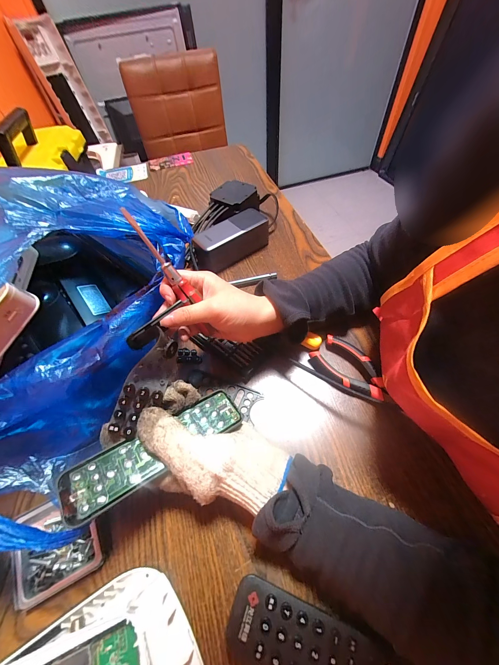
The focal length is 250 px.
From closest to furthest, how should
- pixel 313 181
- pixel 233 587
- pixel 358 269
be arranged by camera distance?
pixel 233 587 < pixel 358 269 < pixel 313 181

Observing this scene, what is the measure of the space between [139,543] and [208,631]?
3.44 inches

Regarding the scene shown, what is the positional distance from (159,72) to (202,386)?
1258 mm

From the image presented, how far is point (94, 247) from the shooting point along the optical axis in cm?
34.6

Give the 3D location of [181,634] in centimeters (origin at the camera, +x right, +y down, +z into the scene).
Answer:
(-5.2, 23.3, 19.3)

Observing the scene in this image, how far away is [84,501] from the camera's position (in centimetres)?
18.9

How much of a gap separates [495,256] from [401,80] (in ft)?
6.574

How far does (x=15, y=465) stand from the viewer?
0.790 feet

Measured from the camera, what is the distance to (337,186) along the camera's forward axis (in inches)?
71.32

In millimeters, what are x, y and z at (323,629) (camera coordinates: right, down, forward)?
(53, 214, 180)

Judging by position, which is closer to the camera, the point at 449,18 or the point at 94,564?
the point at 94,564

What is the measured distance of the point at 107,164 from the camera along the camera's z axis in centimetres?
97.7

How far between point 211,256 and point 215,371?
0.221 meters

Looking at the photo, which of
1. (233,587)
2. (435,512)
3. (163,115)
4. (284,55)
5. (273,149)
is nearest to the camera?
(233,587)

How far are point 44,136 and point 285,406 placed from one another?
0.657 metres

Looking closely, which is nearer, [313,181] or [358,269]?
[358,269]

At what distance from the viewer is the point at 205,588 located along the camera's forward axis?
21.0cm

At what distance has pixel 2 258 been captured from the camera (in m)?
0.217

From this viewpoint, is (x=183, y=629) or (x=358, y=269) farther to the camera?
(x=358, y=269)

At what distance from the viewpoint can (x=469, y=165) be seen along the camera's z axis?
4.883 feet

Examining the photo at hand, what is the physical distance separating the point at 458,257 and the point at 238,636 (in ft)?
1.019

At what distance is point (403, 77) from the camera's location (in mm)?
1403

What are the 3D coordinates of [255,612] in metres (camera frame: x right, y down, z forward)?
(0.004, 0.207, 0.185)
